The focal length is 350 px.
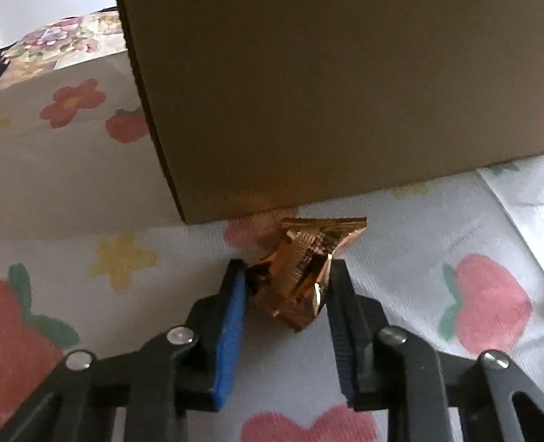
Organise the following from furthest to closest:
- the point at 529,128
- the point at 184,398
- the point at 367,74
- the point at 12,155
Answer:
the point at 12,155 > the point at 529,128 > the point at 367,74 > the point at 184,398

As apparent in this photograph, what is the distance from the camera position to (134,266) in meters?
0.136

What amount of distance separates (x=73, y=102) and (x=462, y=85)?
23.7 cm

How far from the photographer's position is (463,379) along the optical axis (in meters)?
0.067

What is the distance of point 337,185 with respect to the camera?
0.147 metres

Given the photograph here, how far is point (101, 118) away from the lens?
0.192 metres

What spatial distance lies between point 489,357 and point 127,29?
0.397 ft

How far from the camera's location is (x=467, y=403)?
0.212 feet

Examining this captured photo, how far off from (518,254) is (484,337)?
5.0 centimetres

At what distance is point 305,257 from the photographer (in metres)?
0.116

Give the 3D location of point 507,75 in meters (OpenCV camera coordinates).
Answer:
(0.098, -0.058, 0.108)

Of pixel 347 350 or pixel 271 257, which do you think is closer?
pixel 347 350

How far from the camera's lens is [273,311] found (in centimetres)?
11.5

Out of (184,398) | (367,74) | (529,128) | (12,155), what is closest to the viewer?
(184,398)

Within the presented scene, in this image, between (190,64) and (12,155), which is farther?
(12,155)

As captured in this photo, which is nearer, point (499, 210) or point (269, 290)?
point (269, 290)

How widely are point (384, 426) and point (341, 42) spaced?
125mm

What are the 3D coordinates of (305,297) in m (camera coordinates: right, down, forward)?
(0.011, 0.025, 0.111)

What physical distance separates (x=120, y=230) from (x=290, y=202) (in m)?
0.078

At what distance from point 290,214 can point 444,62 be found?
89 millimetres

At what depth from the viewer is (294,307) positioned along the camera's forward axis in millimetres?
113

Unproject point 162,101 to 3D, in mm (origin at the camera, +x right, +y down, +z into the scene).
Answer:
(-32, -34, 93)

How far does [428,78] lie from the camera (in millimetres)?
104
